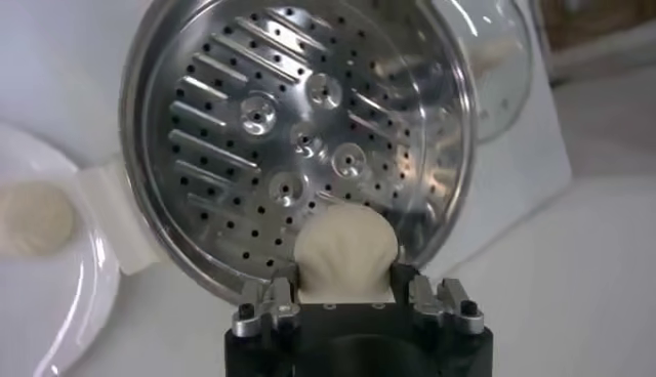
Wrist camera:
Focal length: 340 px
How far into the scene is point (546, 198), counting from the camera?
I'd estimate 27.2 inches.

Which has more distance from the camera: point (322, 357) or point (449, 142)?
Probably point (449, 142).

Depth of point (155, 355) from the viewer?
Looks like 16.8 inches.

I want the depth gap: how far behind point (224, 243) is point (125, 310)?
Around 3.9 inches deeper.

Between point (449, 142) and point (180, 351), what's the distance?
Just about 16.5 inches.

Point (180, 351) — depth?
About 17.2 inches from the camera.

